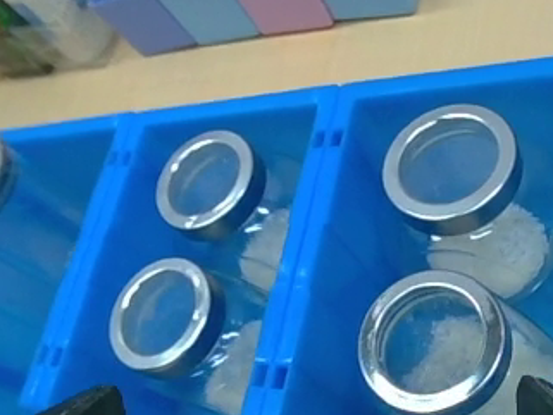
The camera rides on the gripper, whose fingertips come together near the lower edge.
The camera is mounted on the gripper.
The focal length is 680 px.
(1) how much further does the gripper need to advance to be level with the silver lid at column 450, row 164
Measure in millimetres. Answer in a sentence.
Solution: Ignoring sideways offset, the silver lid at column 450, row 164 is ahead of the fingertips along the gripper's axis by 188 mm.
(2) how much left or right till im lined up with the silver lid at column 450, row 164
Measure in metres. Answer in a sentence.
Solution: To line the gripper up with the silver lid at column 450, row 164, it needs to move 0.060 m to the right.
